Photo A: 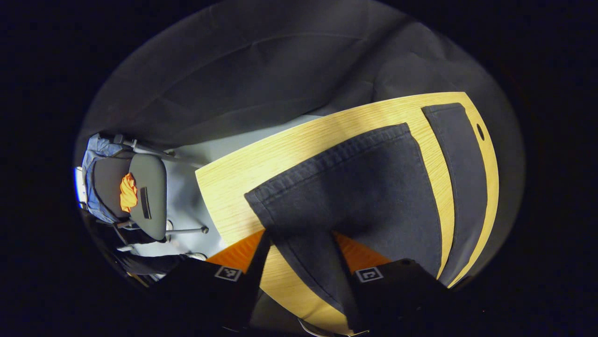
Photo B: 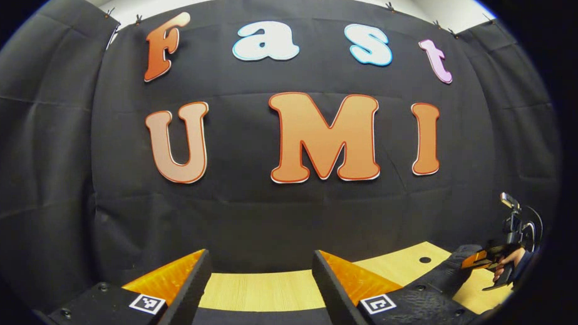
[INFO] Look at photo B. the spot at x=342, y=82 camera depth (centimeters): 43.1
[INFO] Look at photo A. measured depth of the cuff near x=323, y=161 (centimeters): 14.3
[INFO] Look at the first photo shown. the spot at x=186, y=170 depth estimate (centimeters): 102.6
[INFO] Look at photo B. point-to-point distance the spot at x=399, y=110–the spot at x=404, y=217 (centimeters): 30.2
